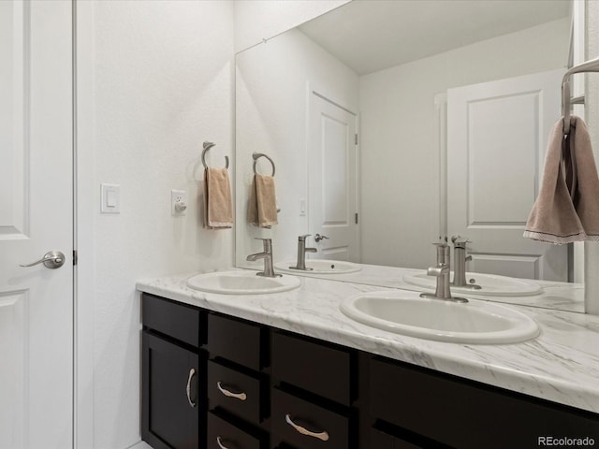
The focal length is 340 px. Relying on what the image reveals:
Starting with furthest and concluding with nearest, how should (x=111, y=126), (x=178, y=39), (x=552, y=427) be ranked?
1. (x=178, y=39)
2. (x=111, y=126)
3. (x=552, y=427)

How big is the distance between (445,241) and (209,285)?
99cm

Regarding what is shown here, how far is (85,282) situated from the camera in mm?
1300

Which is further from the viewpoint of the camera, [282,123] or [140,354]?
[282,123]

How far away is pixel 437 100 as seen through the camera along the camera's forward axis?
1.23 metres

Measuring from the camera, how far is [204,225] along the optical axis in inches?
67.6

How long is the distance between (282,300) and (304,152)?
0.80m

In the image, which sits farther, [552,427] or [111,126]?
[111,126]

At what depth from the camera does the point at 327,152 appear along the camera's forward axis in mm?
1526

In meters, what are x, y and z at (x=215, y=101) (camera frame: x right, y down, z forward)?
(-0.45, -0.66, 1.80)

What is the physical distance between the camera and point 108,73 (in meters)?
1.36

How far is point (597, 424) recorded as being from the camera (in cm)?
53

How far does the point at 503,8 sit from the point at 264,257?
4.24 feet

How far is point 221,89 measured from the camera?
183 centimetres

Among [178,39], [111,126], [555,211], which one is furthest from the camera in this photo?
[178,39]

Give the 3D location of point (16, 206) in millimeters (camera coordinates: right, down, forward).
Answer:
(-965, -62, 1145)

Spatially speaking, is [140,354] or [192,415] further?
[140,354]

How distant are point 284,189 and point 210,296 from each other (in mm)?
749

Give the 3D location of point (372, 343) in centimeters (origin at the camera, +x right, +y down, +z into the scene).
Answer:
(16, 27, 75)

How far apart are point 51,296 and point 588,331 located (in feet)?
5.40

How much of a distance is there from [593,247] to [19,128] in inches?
71.2

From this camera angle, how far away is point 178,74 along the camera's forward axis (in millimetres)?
1613

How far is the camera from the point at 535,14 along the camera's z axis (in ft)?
3.48
